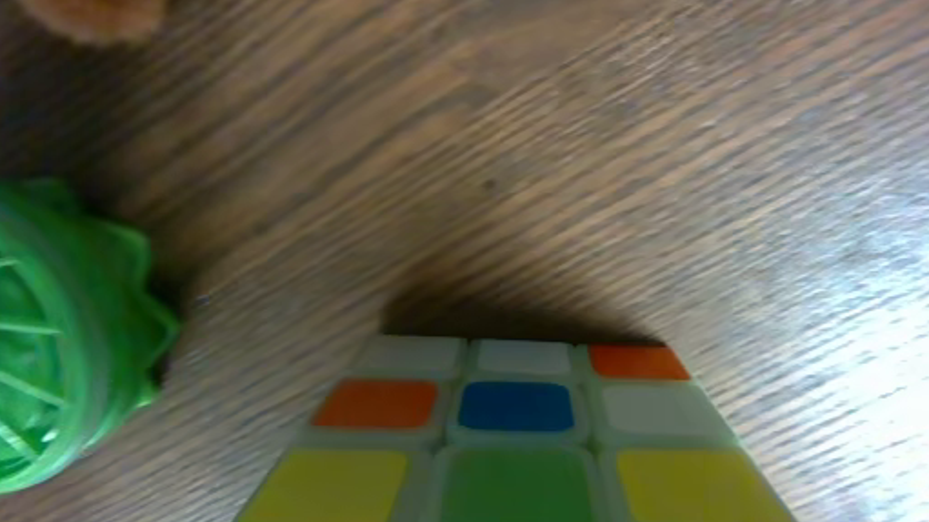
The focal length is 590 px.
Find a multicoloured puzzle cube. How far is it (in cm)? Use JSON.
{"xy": [440, 504], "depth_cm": 6.2}
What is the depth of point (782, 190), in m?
0.100
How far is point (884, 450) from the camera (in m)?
0.110
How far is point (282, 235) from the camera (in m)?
0.108
